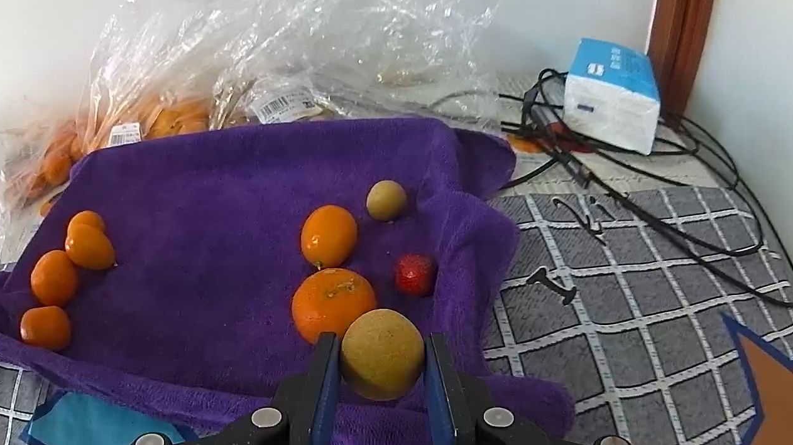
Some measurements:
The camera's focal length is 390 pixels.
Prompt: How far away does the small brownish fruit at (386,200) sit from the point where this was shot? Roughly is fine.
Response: The small brownish fruit at (386,200) sits about 24 centimetres away.

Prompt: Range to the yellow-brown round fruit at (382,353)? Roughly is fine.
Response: The depth is 11 centimetres.

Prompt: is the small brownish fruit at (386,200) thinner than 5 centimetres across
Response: Yes.

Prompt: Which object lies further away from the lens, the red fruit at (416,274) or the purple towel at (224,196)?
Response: The purple towel is the more distant one.

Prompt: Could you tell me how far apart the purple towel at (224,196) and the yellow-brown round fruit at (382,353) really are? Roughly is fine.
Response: Around 22 centimetres, point to point.

